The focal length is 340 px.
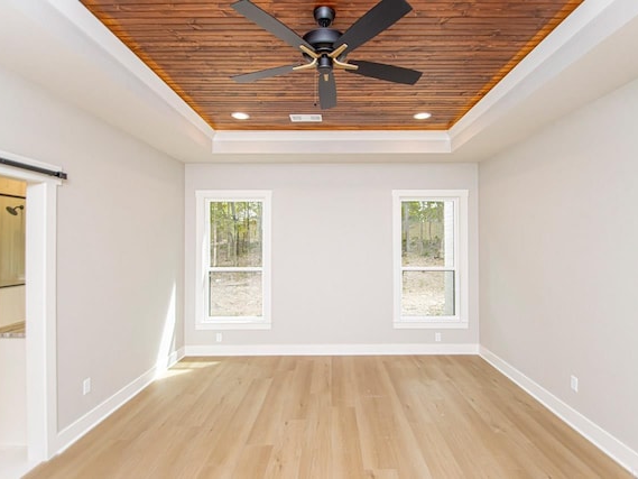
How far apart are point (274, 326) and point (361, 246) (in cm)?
163

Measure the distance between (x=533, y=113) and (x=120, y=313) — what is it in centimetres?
415

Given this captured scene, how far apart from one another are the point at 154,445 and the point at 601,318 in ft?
11.6

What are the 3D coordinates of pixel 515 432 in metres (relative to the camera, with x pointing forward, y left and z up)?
(2.74, -1.59, -1.56)

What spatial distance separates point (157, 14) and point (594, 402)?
405 cm

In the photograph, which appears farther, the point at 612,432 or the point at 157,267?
the point at 157,267

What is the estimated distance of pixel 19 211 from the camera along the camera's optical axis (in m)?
4.39

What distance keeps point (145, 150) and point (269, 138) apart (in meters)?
1.36

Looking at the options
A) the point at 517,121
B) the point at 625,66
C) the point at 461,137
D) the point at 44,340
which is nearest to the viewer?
the point at 625,66

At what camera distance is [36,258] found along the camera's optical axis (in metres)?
2.50

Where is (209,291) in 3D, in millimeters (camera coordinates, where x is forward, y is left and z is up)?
(4831, 1524, -719)

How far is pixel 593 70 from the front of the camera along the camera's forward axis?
2.12 m

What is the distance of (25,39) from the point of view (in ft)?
6.05

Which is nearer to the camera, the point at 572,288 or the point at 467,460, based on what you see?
the point at 467,460

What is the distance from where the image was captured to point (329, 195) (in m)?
4.72

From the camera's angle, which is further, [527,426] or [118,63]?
[527,426]

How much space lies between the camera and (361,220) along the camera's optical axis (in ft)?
15.5

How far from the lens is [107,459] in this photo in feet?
8.27

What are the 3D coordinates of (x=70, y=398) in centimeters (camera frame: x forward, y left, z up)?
(273, 193, -124)

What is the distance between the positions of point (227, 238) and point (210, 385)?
1944 millimetres

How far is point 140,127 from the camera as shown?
3246 mm

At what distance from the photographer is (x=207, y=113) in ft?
11.9

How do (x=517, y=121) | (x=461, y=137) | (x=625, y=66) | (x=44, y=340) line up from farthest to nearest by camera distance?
(x=461, y=137) → (x=517, y=121) → (x=44, y=340) → (x=625, y=66)
